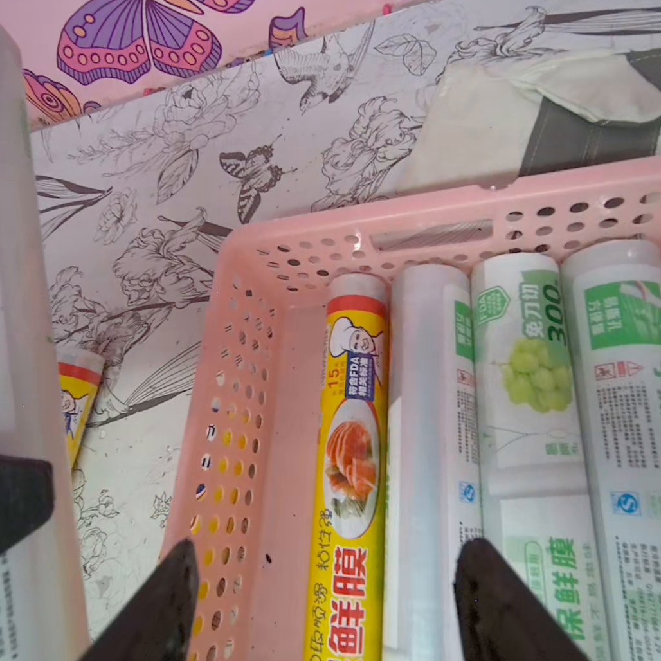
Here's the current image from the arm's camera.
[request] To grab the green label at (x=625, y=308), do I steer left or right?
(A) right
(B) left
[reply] A
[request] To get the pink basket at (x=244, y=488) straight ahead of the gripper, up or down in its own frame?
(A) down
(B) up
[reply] A
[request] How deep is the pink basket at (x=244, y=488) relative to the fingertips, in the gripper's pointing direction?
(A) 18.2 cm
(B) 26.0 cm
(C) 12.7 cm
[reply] C
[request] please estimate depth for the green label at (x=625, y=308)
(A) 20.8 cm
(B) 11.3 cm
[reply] A
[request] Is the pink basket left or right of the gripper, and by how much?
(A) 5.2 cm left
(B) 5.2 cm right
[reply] A
